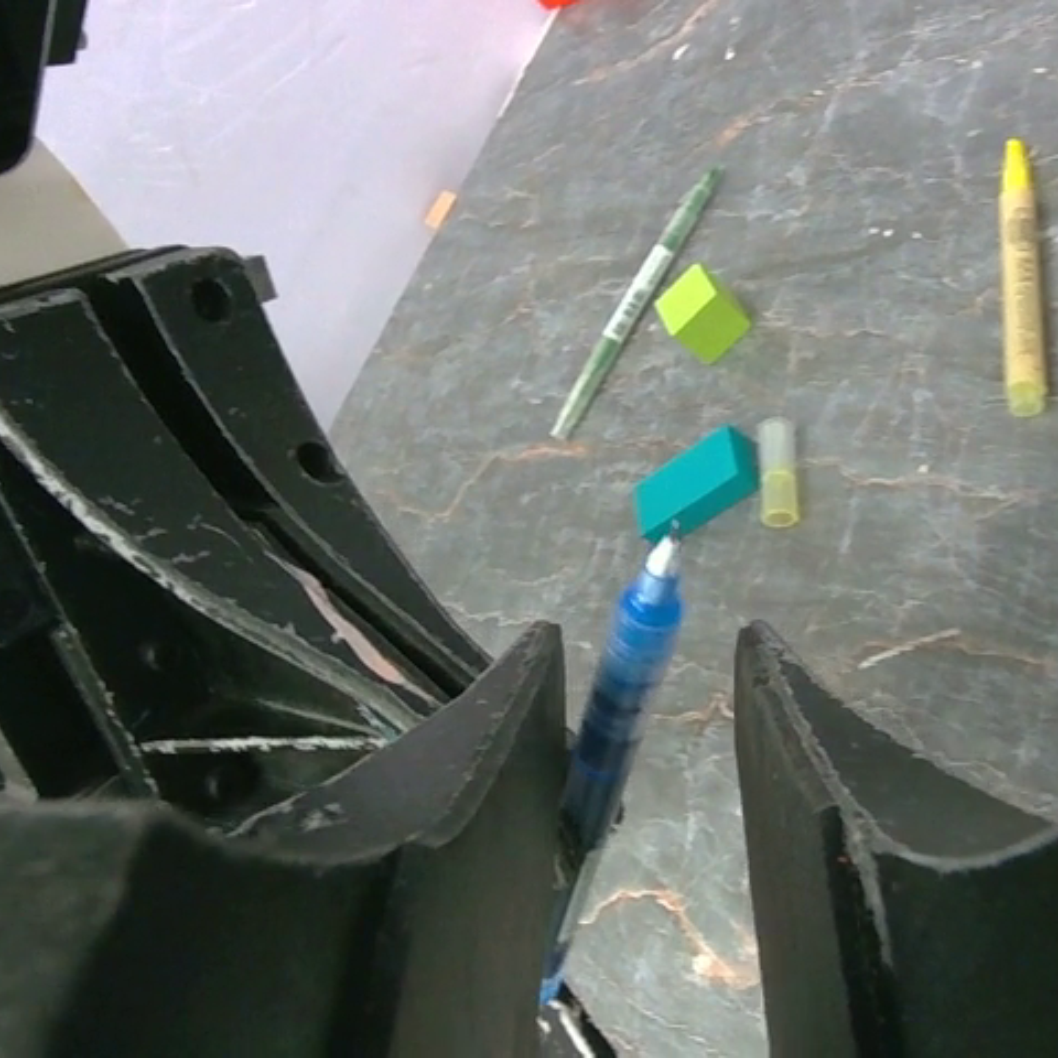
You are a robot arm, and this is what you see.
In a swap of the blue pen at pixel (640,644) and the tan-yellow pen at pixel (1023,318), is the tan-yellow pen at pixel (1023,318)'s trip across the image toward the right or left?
left
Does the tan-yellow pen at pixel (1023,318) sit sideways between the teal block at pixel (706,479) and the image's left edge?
no
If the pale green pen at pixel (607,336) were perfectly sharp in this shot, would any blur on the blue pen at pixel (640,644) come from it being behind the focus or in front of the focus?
in front of the focus
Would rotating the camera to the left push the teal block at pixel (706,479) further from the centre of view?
yes
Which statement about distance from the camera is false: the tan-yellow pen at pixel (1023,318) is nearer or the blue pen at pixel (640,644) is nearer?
the tan-yellow pen is nearer
